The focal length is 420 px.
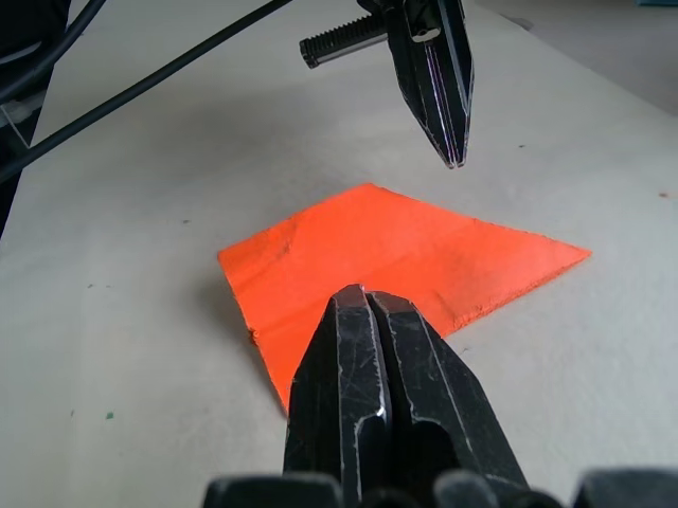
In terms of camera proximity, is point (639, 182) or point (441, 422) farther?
point (639, 182)

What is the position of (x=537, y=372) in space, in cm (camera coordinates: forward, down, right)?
(14.1, 4.1, 6.7)

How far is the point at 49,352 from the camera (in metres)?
0.17

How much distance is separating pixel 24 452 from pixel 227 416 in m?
0.07

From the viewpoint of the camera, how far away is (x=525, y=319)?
0.15m

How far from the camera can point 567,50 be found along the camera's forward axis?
0.29 metres

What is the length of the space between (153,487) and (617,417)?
14.9 centimetres

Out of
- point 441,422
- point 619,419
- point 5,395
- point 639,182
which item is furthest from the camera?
point 639,182

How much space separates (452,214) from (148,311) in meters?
0.14

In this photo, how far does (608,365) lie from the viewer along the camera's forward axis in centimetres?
14.0

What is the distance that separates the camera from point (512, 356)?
145 millimetres

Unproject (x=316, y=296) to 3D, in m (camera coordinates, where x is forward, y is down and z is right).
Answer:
(0.156, 0.017, -0.009)

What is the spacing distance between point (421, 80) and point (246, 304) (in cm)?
11.4

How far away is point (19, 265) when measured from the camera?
20.6 centimetres

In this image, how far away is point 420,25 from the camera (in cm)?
16.6

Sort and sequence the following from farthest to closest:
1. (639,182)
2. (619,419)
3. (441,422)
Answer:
(639,182) → (619,419) → (441,422)

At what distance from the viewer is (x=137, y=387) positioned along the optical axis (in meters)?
0.16

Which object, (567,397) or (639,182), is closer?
(567,397)

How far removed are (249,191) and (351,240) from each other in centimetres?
9.1

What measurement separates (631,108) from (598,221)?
4.07 inches

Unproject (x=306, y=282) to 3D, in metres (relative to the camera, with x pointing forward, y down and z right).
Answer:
(0.158, 0.012, -0.013)

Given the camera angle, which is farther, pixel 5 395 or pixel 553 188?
pixel 553 188

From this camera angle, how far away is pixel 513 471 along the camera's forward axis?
5.5 cm
